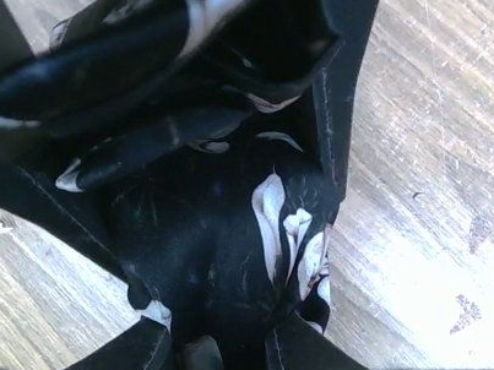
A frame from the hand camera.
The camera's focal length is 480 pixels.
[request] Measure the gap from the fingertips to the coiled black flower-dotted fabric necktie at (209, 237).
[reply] 6.1 centimetres.
